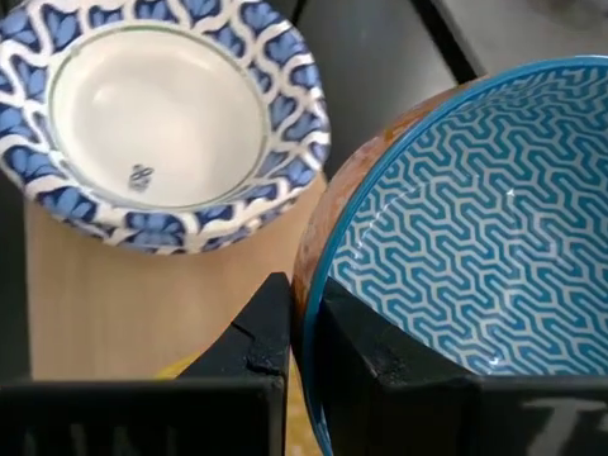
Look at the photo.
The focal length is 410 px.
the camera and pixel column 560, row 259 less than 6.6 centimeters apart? No.
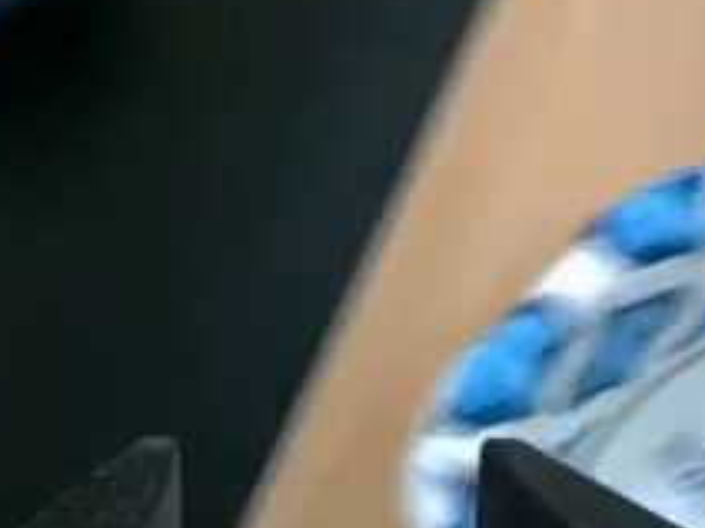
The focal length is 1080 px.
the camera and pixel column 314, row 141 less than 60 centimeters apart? Yes.
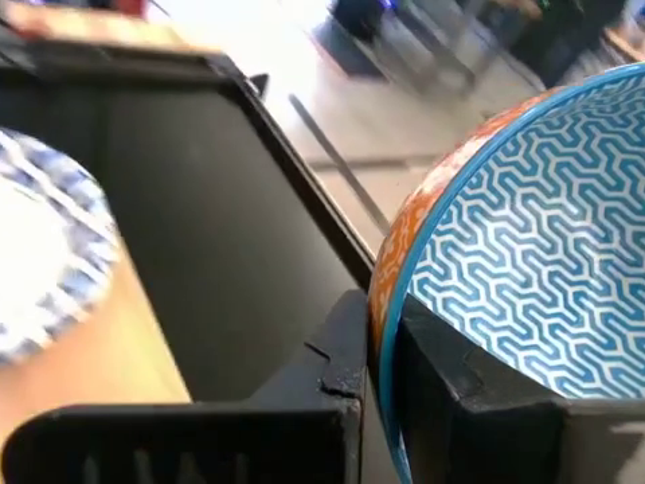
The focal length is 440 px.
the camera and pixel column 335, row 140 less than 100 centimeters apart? No.
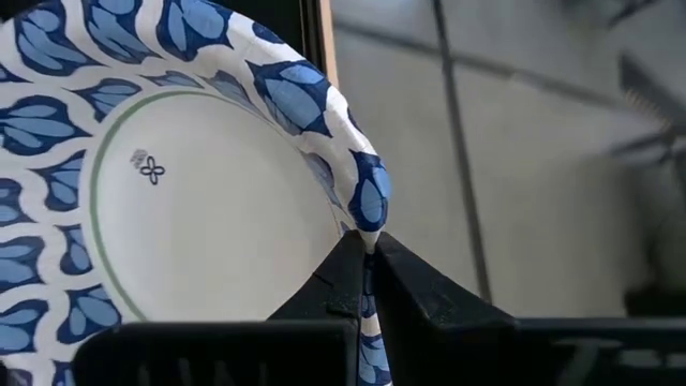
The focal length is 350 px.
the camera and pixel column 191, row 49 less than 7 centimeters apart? No.
